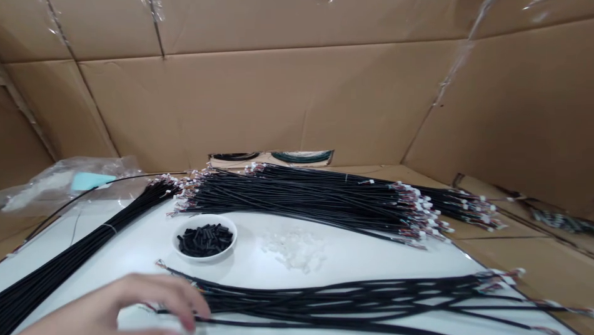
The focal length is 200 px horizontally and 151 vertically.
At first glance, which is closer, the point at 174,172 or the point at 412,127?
the point at 174,172

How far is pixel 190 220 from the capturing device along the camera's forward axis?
0.371 meters

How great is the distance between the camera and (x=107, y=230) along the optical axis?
0.291 meters

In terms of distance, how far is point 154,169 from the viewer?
0.552 metres

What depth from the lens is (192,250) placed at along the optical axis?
0.310 metres

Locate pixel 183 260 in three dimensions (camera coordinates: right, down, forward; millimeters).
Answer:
(-192, 216, 305)

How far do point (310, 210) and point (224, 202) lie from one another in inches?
7.75

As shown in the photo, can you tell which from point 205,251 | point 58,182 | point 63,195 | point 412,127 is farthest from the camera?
point 412,127

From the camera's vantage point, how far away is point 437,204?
22.23 inches

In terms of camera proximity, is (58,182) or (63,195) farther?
(58,182)

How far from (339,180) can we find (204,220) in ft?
1.201

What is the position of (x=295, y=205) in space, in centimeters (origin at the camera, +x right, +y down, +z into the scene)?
(-0.9, 11.6, 48.0)

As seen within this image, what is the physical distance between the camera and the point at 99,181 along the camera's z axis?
394 mm

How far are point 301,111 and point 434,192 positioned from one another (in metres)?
0.402

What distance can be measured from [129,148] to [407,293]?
73.9 centimetres

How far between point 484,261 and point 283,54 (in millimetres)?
656

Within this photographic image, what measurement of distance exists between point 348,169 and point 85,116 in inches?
33.29

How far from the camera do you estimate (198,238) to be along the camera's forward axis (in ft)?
1.115

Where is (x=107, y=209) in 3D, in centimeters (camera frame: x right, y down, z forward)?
(-45.2, 14.0, 36.8)

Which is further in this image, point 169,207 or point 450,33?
point 450,33

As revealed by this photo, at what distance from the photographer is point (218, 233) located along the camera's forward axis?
354 mm

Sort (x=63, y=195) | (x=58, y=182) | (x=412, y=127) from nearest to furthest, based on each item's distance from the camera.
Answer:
(x=63, y=195) → (x=58, y=182) → (x=412, y=127)

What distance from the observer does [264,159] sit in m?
0.760
